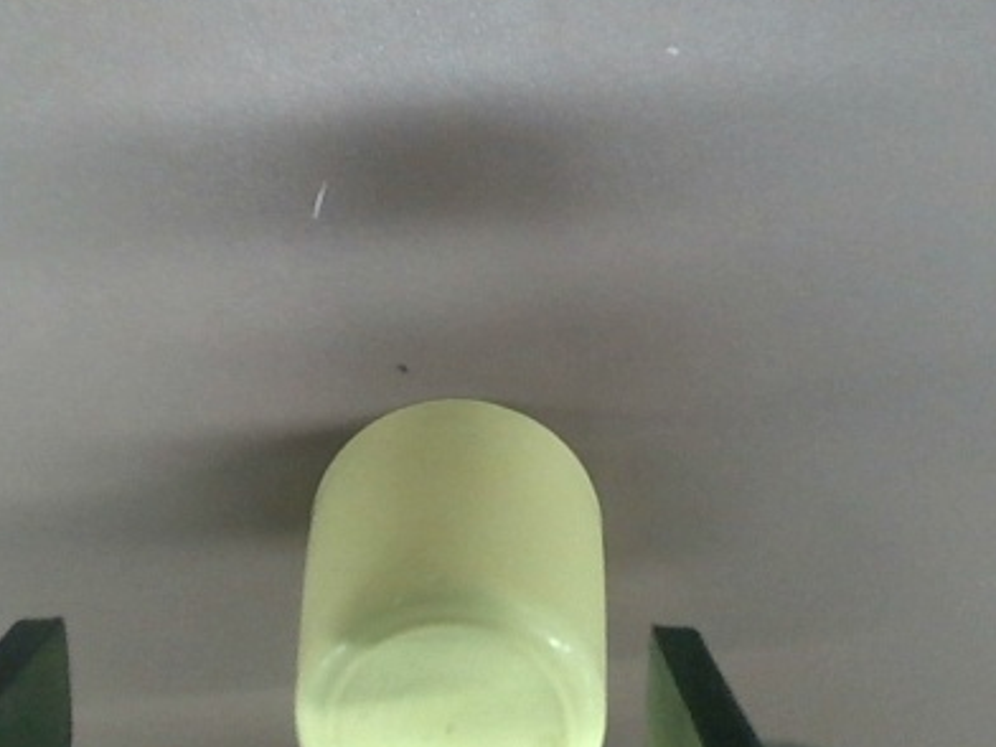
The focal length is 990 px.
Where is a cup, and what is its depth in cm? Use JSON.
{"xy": [450, 631], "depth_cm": 17.0}
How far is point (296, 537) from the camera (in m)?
0.259
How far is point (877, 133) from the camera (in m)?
0.236
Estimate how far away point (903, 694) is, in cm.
26.1
